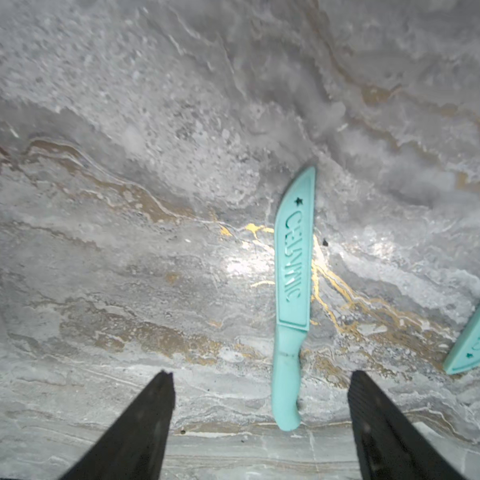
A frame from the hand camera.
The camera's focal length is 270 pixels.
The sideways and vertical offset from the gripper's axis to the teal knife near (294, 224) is 1cm right and 3cm up.
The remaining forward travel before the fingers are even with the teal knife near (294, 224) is 6cm.
